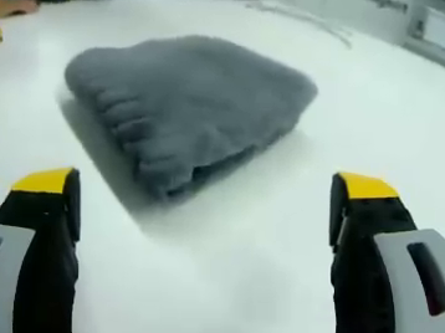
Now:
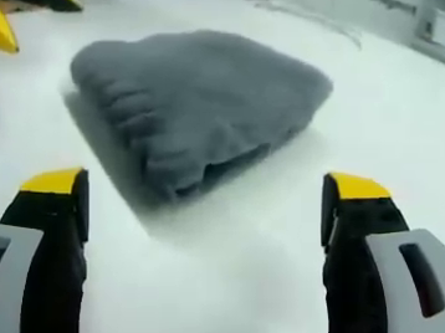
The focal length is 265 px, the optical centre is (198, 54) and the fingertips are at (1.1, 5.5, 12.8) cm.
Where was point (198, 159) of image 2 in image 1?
[186, 162]
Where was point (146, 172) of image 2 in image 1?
[138, 174]
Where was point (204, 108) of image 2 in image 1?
[192, 113]
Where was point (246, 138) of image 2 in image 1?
[232, 141]
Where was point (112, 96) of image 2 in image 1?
[106, 103]
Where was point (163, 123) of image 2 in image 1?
[153, 128]
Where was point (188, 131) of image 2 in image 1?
[177, 135]
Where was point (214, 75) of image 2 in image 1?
[203, 80]
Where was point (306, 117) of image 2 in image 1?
[291, 120]
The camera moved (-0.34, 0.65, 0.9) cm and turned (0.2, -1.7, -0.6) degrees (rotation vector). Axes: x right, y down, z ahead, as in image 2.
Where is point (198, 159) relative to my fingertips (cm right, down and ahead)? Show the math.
Same point in image 1: (186, 162)
Lens distortion: small
With the camera's turn undone = (186, 162) rotated by (-0.2, 1.7, 0.6) degrees = (193, 163)
Disparity in x = 193 - 198 = -5 px, too small to triangulate
Depth ~ 13.3 cm
Right of the camera ~ 0.0 cm
Down from the camera ~ 5.6 cm
Offset = (right, down, depth) - fingertips = (0.0, 5.6, 13.3) - (1.1, 5.5, 12.8) = (-1.1, 0.1, 0.5) cm
If I closed now, would that point be between the fingertips? maybe
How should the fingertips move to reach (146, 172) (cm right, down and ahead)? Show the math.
Same point in image 1: (138, 174)
Lens distortion: too large to triangulate
Depth ~ 13.6 cm
Right of the camera ~ -2.9 cm
Down from the camera ~ 6.6 cm
Offset = (right, down, depth) - fingertips = (-2.9, 6.6, 13.6) - (1.1, 5.5, 12.8) = (-4.0, 1.1, 0.8) cm
If I closed now, would that point be between the fingertips? maybe
